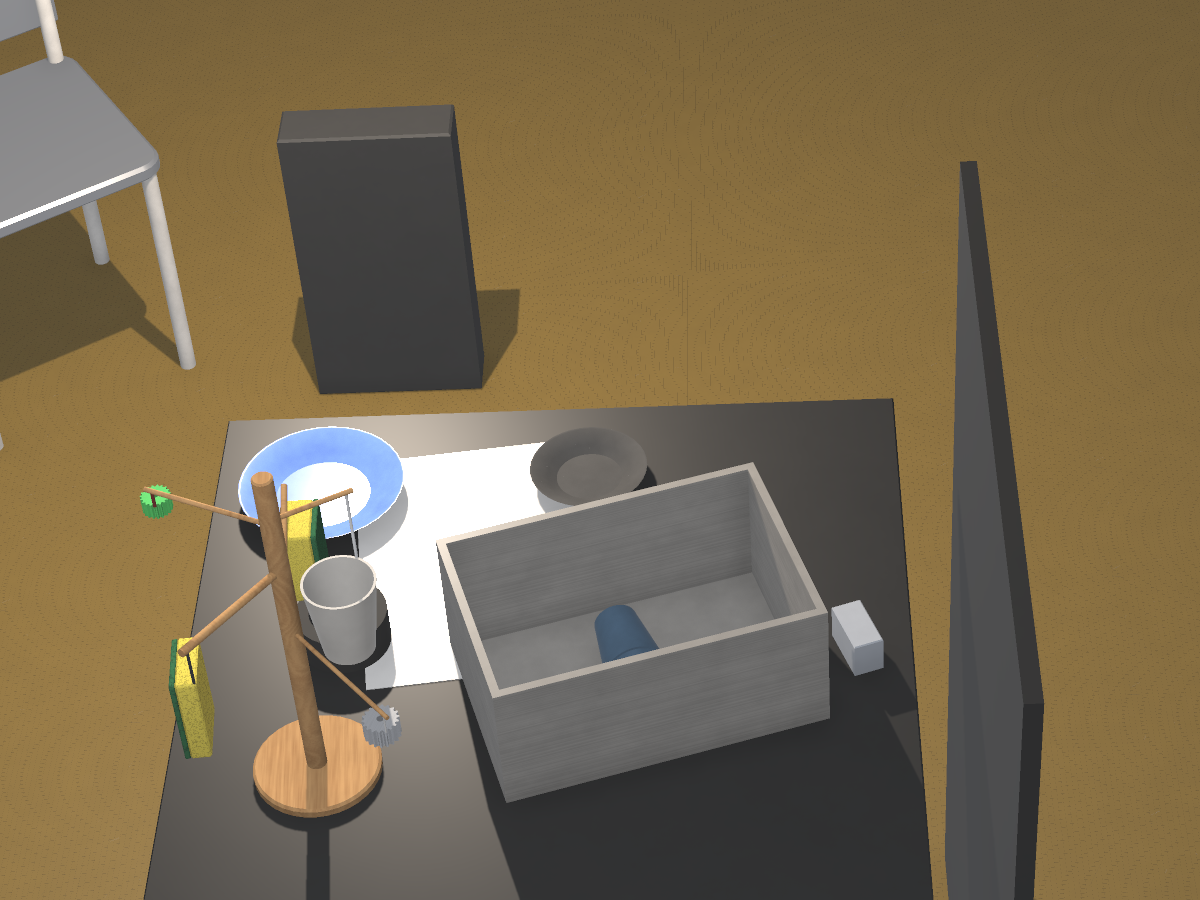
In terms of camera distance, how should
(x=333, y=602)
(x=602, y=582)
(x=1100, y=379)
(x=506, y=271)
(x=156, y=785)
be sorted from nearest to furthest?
1. (x=333, y=602)
2. (x=602, y=582)
3. (x=156, y=785)
4. (x=1100, y=379)
5. (x=506, y=271)

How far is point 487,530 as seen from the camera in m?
3.29

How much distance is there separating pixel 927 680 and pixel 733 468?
1.31 metres

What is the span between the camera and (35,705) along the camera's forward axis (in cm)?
463.8

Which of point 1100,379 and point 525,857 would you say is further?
point 1100,379

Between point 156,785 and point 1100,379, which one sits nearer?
point 156,785

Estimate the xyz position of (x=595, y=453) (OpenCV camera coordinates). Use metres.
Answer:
(-0.006, 0.004, 3.621)

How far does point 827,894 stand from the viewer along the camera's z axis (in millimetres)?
3083

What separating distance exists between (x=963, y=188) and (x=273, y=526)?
947mm

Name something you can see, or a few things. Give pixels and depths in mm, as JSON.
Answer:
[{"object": "plate", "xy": [588, 465], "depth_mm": 3606}, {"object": "gear", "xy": [160, 503], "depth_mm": 3040}]

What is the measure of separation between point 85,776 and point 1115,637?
1.64m

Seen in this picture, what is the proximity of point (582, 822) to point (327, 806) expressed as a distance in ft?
0.93

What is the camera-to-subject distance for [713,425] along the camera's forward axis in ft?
11.99

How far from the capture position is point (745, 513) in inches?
133.11

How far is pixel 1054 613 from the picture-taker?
4.64 meters

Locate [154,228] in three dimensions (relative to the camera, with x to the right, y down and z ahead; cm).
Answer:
(-77.5, -38.6, 502.6)

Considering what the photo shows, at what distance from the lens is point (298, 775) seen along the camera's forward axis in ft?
10.63

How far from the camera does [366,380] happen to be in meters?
5.13
